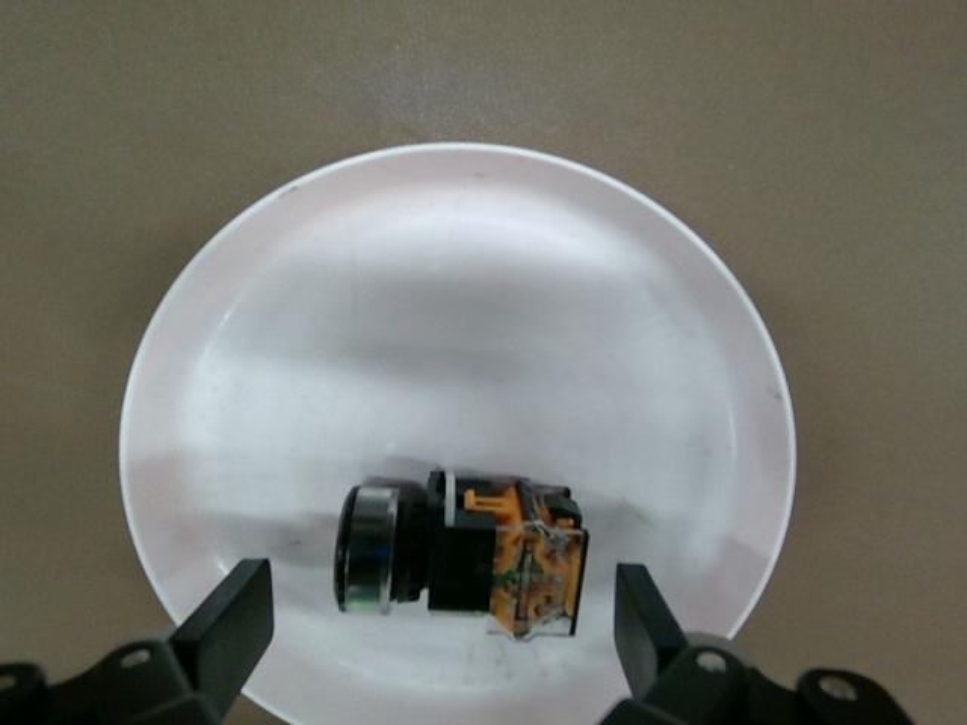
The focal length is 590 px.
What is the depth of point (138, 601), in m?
0.190
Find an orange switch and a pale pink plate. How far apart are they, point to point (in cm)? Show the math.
Orange switch: pixel (467, 561), depth ~ 15.3 cm
Pale pink plate: pixel (452, 333), depth ~ 16.8 cm
Offset in the image plane ~ 6.1 cm
Depth offset = 16.8 - 15.3 = 1.5 cm
Total distance = sqrt(offset in the image plane**2 + depth offset**2) = sqrt(6.1**2 + 1.5**2) = 6.3 cm
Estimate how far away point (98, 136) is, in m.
0.157
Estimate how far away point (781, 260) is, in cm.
16.5
